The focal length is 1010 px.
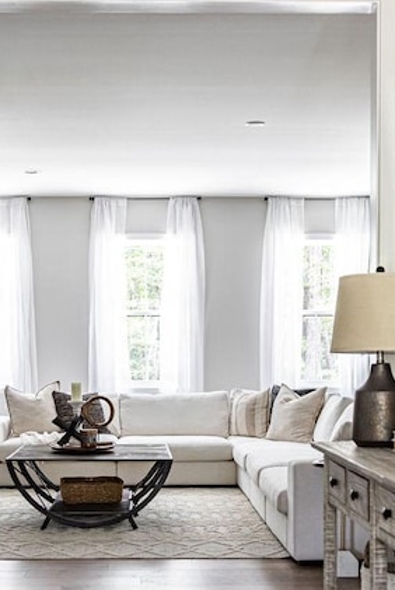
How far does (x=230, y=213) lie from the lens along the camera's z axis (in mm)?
10133

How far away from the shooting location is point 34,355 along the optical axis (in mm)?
10039

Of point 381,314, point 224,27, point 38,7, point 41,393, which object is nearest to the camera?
point 381,314

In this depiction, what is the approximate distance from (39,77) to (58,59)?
38cm

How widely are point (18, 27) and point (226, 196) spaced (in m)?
5.36

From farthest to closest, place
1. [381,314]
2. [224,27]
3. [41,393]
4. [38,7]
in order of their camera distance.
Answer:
[41,393] → [224,27] → [38,7] → [381,314]

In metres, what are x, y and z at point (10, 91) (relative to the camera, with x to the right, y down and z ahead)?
(-1.11, -1.20, 6.06)

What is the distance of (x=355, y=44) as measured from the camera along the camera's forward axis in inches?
201

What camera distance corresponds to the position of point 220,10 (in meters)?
3.80

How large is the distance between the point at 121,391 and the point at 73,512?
3.13 metres

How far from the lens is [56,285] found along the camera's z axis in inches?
399

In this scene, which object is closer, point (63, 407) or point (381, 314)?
point (381, 314)

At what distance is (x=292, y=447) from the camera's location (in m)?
8.01

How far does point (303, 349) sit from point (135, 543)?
431cm

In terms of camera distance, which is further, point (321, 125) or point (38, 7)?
point (321, 125)

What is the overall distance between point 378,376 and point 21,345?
7130 millimetres

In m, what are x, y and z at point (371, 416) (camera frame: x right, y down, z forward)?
(0.56, 0.39, 3.22)

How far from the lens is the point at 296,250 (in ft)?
32.9

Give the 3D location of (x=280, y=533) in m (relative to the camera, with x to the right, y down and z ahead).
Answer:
(0.50, 1.44, 6.00)

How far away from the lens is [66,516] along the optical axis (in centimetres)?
678

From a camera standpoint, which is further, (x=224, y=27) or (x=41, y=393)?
(x=41, y=393)

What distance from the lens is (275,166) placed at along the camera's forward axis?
8.51 metres

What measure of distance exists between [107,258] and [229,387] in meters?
1.77
